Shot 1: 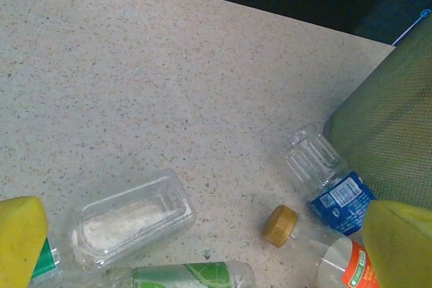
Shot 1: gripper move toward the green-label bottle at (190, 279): Left: 10 mm, down: 165 mm and forward: 89 mm.
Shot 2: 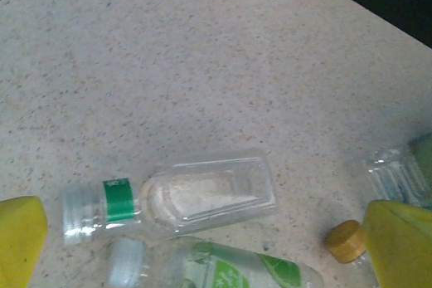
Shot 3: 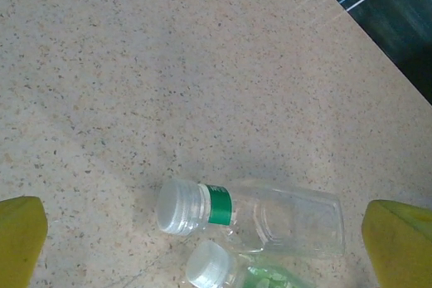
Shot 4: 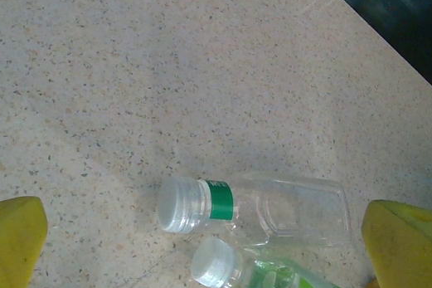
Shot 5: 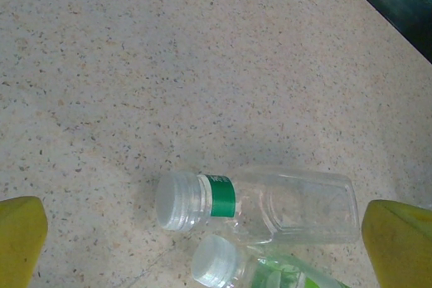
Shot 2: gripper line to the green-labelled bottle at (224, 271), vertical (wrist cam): Down: 134 mm.
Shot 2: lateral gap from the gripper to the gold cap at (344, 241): Right: 129 mm.
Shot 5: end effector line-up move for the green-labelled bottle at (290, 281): Right: 61 mm and down: 142 mm.
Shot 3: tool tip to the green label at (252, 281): 199 mm.
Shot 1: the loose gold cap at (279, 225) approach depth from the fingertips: 156 mm.
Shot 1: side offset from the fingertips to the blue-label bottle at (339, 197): Right: 143 mm.
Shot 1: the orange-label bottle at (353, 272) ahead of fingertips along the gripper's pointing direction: 122 mm.
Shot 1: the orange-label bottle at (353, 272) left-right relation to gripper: Right.
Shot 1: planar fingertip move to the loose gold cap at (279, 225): Right: 75 mm and down: 181 mm.
